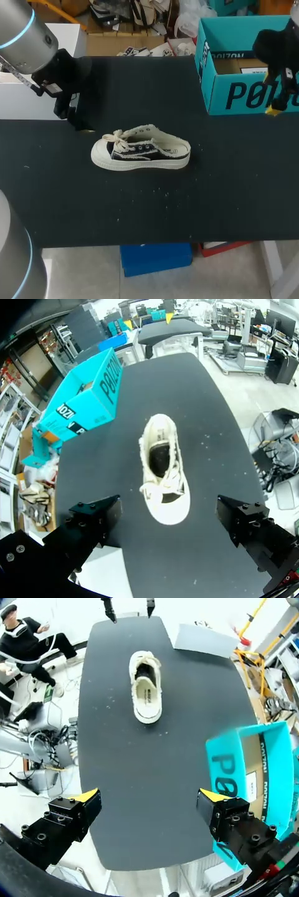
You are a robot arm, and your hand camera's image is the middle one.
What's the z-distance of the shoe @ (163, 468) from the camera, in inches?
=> 10.2in.
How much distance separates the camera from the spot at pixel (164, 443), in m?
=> 0.265m.
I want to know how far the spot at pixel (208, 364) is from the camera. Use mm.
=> 1580mm.
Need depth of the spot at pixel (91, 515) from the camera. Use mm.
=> 67mm.
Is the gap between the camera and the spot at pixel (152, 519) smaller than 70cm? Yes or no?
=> Yes.
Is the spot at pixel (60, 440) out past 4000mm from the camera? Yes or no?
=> No.
